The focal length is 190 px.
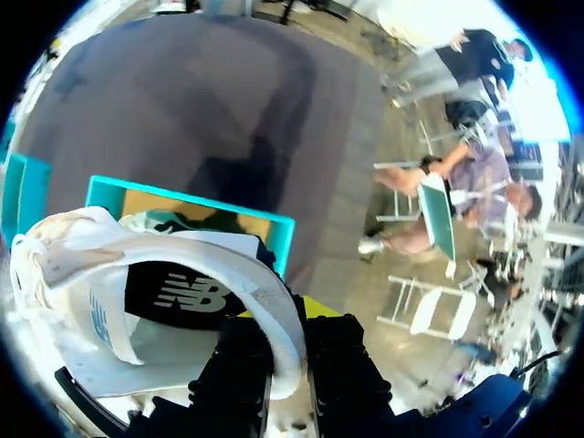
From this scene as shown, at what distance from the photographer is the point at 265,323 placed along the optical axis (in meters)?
0.074

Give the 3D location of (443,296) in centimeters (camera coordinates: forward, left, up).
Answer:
(188.2, -207.3, -99.1)

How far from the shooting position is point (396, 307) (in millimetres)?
1468

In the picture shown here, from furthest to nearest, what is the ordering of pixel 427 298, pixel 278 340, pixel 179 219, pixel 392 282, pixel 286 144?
1. pixel 392 282
2. pixel 427 298
3. pixel 286 144
4. pixel 179 219
5. pixel 278 340

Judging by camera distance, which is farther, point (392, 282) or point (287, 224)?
point (392, 282)

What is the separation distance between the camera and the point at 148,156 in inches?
13.02

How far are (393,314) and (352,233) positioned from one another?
1669 mm

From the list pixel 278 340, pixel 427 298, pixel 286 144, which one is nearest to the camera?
pixel 278 340

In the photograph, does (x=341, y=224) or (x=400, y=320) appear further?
(x=400, y=320)

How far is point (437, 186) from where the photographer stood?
836mm

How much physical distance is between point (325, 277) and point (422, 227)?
2.571ft

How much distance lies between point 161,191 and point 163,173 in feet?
0.512

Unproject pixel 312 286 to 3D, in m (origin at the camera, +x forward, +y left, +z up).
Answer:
(0.463, -0.054, -0.157)

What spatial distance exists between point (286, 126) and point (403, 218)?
123.3 cm

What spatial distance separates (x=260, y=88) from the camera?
393 mm

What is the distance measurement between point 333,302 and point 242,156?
434 millimetres

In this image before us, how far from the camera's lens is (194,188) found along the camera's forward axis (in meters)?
0.370

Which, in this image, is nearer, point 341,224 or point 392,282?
point 341,224

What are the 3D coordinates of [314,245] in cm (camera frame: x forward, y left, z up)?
(45.6, -5.6, -5.2)

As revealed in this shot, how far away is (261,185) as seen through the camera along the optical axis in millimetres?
412

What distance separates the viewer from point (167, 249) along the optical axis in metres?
0.074

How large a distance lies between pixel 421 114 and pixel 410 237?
171.9cm

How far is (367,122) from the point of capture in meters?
0.485
